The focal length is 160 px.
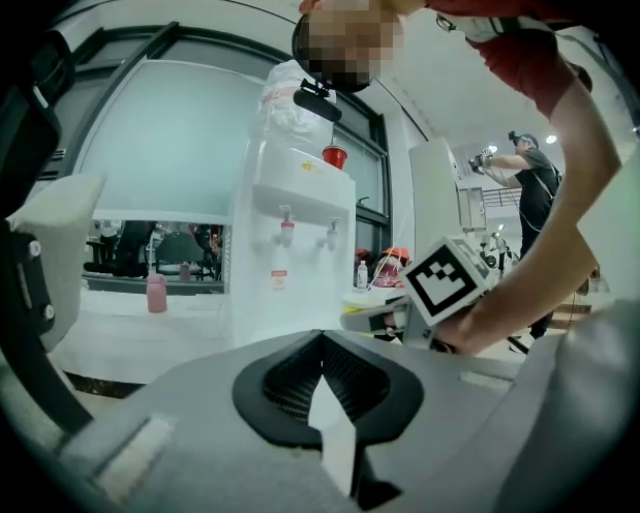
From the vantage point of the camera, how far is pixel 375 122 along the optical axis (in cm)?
171.2

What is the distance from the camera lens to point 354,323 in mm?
200

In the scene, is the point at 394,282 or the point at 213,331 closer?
the point at 213,331

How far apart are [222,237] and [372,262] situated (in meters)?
1.439

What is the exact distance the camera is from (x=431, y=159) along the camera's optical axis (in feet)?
4.020

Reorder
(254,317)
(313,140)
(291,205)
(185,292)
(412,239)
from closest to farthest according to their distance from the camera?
(254,317) → (291,205) → (313,140) → (185,292) → (412,239)

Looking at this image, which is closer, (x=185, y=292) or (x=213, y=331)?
(x=213, y=331)

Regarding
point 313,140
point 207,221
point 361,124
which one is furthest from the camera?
point 361,124

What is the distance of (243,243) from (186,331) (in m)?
0.408

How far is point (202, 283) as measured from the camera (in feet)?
2.421

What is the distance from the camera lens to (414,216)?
1.408 meters

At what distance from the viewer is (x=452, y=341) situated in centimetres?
11.5

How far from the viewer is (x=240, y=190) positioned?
0.235m

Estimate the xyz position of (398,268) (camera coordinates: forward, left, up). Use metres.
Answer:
(1.297, -0.696, -0.105)

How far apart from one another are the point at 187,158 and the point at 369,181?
161.7cm

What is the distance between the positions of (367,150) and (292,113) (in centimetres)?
158.1

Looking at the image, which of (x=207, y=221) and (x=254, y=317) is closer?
(x=254, y=317)

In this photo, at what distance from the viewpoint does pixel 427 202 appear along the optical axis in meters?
1.297

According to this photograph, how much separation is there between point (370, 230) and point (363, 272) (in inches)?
34.41

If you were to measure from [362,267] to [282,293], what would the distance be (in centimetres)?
83.0

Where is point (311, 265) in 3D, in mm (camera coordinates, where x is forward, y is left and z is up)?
(364, 19, -21)

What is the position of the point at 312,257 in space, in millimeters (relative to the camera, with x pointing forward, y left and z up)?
(367, 17, -1)

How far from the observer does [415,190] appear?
1.395 metres
